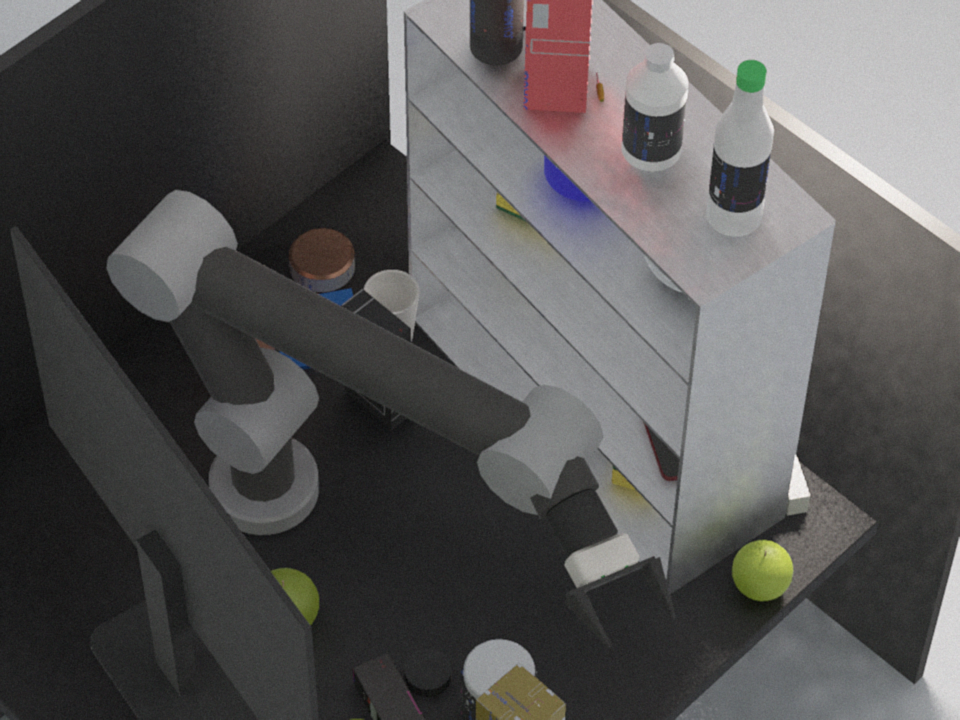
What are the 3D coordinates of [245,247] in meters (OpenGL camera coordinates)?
(-0.309, 0.148, -3.794)

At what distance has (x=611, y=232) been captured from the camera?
10.681 feet

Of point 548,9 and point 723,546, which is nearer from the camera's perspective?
point 548,9

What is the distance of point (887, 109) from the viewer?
4.758 m

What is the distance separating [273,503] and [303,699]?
1.857 ft

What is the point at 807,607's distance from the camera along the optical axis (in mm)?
4195

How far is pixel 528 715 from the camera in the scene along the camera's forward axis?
3159 mm

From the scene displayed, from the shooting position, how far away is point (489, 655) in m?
3.311

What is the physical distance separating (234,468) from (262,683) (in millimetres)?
440

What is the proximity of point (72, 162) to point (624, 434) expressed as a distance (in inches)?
28.69

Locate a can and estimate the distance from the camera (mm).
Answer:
[322, 260], 3738 mm

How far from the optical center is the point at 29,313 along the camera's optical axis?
3.252 meters

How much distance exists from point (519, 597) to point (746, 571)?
276 millimetres

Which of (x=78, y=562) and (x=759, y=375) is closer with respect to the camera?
(x=759, y=375)

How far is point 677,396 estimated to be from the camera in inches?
129.87

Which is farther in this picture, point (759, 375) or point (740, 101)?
point (759, 375)

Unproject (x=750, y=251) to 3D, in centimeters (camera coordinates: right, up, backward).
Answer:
(28.7, 11.5, -305.9)

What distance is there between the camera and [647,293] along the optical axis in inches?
126.18
